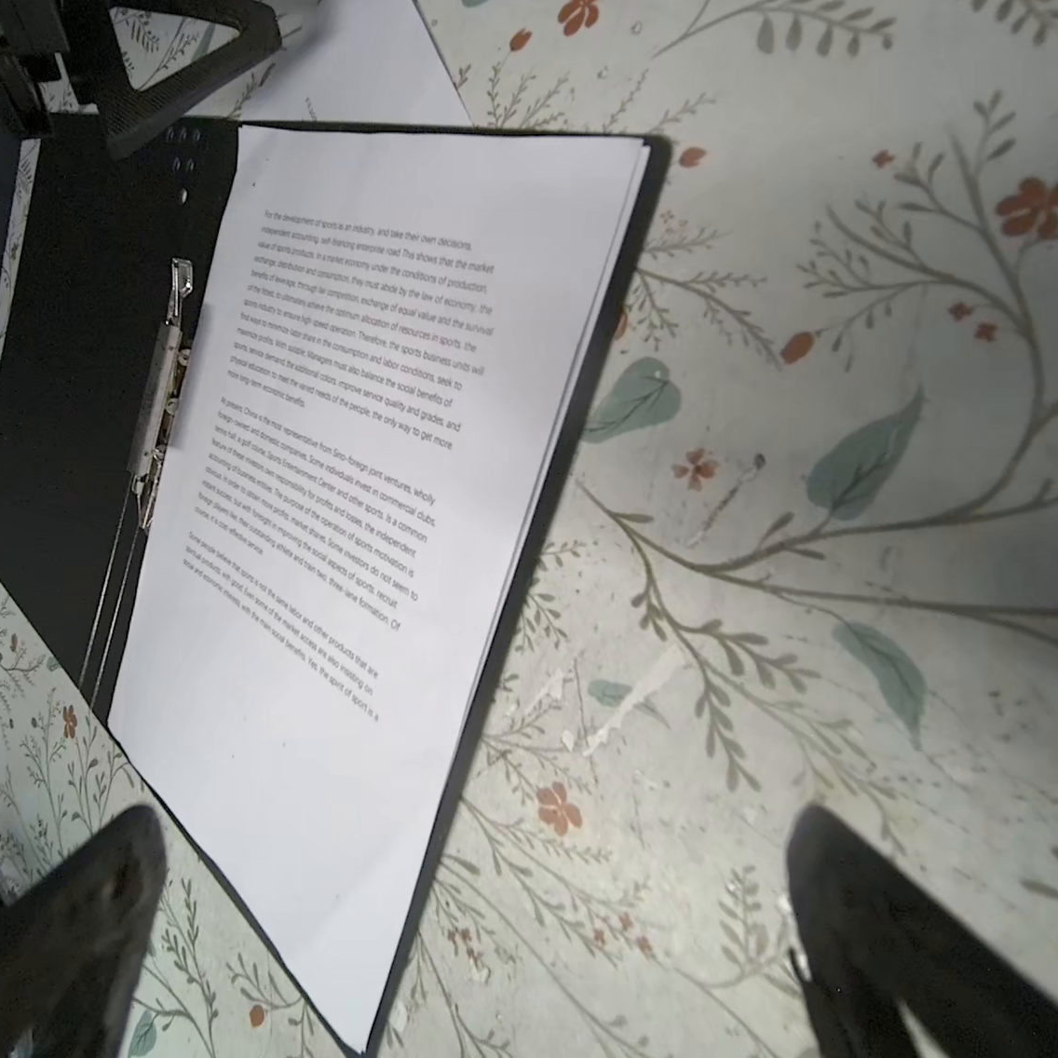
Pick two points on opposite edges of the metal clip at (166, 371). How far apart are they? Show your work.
Physical size ≈ 12.3 cm
Edge pixels: (138, 503), (190, 261)
Apparent size = √((190 − 138)² + (503 − 261)²) = 248 px
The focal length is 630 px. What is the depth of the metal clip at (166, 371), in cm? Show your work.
Depth = focal length × physical size ÷ apparent size = 630 × 12.3 ÷ 248 = 31.2 cm
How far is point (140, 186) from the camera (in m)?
0.367
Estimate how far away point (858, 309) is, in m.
0.151
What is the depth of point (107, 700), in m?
0.343
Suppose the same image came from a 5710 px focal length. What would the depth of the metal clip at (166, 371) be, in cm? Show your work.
Depth = focal length × physical size ÷ apparent size = 5710 × 12.3 ÷ 248 = 283.2 cm
